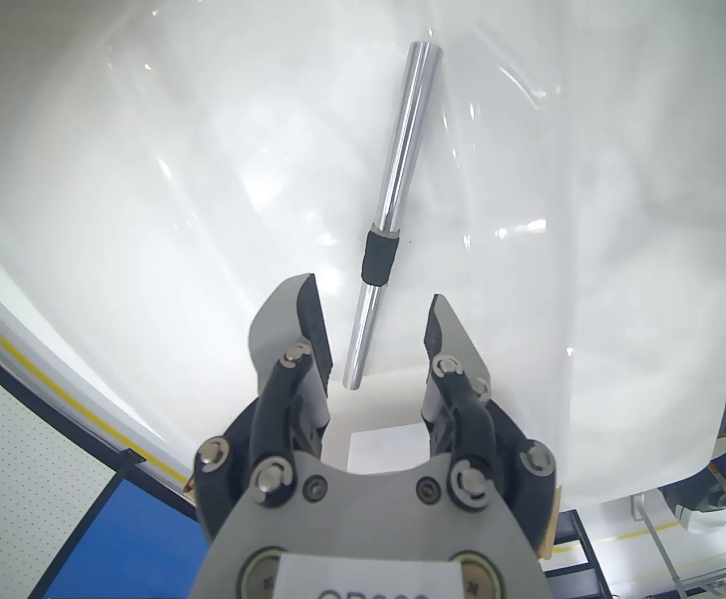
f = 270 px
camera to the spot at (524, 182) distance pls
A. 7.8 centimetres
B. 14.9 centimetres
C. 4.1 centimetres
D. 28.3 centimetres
B

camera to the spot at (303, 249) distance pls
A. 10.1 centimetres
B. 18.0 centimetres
B

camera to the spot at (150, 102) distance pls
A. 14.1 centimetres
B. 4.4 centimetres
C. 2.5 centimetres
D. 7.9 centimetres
A

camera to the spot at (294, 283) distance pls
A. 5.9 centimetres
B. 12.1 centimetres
B

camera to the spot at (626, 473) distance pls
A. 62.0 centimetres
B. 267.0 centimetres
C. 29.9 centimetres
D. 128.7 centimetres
C

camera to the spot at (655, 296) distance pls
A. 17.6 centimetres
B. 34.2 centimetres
A

